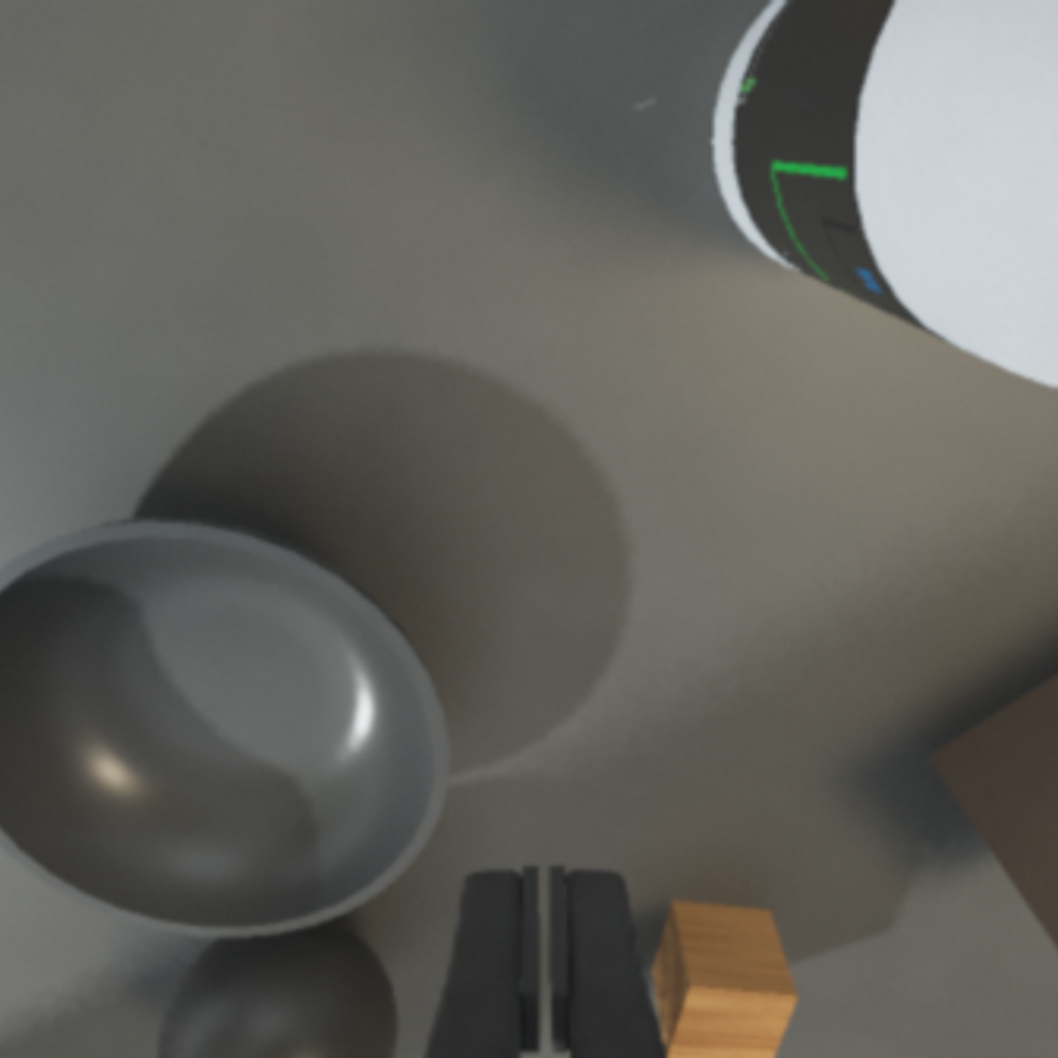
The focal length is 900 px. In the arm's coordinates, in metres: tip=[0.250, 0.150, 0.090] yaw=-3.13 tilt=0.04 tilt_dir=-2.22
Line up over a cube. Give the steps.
Cube: at (722, 987)
Going straight down, the gripper lands at: (529, 510)
Offset right in the picture ≈ 0.045 m
Offset up in the picture ≈ -0.117 m
Picture right, in the arm's axes = (cos(yaw), sin(yaw)) = (cos(-3.13), sin(-3.13)) = (-1.000, -0.012)
Picture up, in the arm's axes = (-sin(yaw), cos(yaw)) = (0.012, -1.000)
Move = offset right × picture right + offset up × picture up = 0.045 × (-1.000, -0.012) + (-0.117) × (0.012, -1.000) = (-0.046, 0.116) m
New position = tip + move = (0.250, 0.150) + (-0.046, 0.116) = (0.204, 0.266) m
Length of the move = √((-0.046)² + 0.116²) = 0.125 m
Already lined up (within 0.02 m)? 0.125 ≥ 0.02, so no
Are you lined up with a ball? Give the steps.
Ball: at (278, 1034)
Going straight down, the gripper lands at: (529, 510)
Offset right in the picture ≈ -0.057 m
Offset up in the picture ≈ -0.104 m
Picture right, in the arm's axes = (cos(yaw), sin(yaw)) = (cos(-3.13), sin(-3.13)) = (-1.000, -0.012)
Picture up, in the arm's axes = (-sin(yaw), cos(yaw)) = (0.012, -1.000)
Move = offset right × picture right + offset up × picture up = -0.057 × (-1.000, -0.012) + (-0.104) × (0.012, -1.000) = (0.056, 0.105) m
New position = tip + move = (0.250, 0.150) + (0.056, 0.105) = (0.306, 0.255) m
Length of the move = √(0.056² + 0.105²) = 0.119 m
Lined up (within 0.02 m)? 0.119 ≥ 0.02, so no
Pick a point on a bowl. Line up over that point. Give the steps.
Bowl: at (193, 725)
Going straight down, the gripper lands at: (529, 510)
Offset right in the picture ≈ -0.080 m
Offset up in the picture ≈ -0.051 m
Picture right, in the arm's axes = (cos(yaw), sin(yaw)) = (cos(-3.13), sin(-3.13)) = (-1.000, -0.012)
Picture up, in the arm's axes = (-sin(yaw), cos(yaw)) = (0.012, -1.000)
Move = offset right × picture right + offset up × picture up = -0.080 × (-1.000, -0.012) + (-0.051) × (0.012, -1.000) = (0.079, 0.052) m
New position = tip + move = (0.250, 0.150) + (0.079, 0.052) = (0.329, 0.202) m
Length of the move = √(0.079² + 0.052²) = 0.095 m
Already lined up (within 0.02 m)? 0.095 ≥ 0.02, so no
